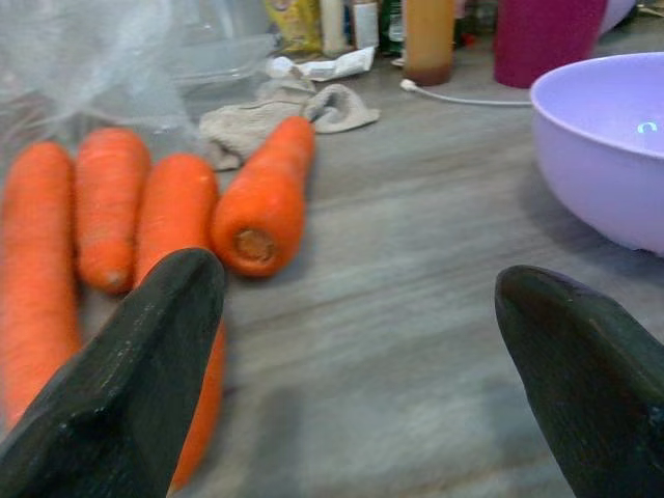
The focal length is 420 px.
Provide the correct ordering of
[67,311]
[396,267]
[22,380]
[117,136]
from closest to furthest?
[22,380], [67,311], [396,267], [117,136]

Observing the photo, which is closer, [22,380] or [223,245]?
[22,380]

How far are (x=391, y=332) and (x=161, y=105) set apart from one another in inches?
9.63

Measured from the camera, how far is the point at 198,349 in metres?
0.083

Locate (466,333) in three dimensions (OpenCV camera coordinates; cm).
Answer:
(5.2, 3.3, 16.7)

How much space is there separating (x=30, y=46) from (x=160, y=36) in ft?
0.320

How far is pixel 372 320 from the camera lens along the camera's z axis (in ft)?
0.581

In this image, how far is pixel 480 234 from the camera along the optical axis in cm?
21.7

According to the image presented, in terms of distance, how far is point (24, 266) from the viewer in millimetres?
182

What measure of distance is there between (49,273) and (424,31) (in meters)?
0.369

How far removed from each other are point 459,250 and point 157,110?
0.770 feet

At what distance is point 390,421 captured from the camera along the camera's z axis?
14.1cm

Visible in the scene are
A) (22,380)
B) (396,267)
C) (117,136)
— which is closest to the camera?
(22,380)

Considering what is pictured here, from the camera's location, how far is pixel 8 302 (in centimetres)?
16.9

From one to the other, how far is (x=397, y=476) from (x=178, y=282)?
0.305 ft

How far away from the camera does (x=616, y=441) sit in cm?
6.2

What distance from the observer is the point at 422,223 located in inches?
9.01

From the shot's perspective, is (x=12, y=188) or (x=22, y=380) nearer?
(x=22, y=380)

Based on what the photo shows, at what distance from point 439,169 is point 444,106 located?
124 mm

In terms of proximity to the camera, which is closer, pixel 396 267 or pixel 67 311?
pixel 67 311

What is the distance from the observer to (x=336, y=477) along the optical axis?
129mm

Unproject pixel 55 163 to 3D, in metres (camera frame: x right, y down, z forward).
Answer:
(-0.164, -0.051, 0.242)

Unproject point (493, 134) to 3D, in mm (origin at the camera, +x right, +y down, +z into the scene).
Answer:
(119, -88, 315)
